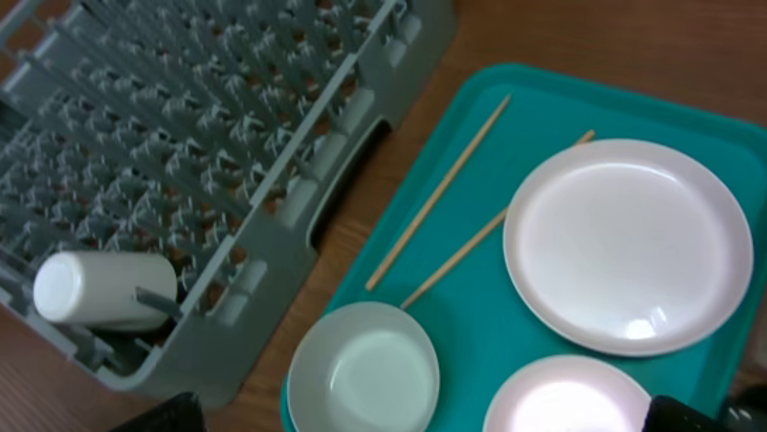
The white cup at <103, 287> width? Use a full sentence. Answer: A grasp on the white cup at <103, 287> requires a jaw opening of about 6.4cm.
Let me know the depth of the white cup at <103, 287>. Use a full sentence. Answer: The estimated depth of the white cup at <103, 287> from the camera is 36.6cm.
How far do you reckon the white cup at <103, 287> is from the small dish at <567, 431>? Use a full sentence. Answer: The Euclidean distance from the white cup at <103, 287> to the small dish at <567, 431> measures 37.7cm.
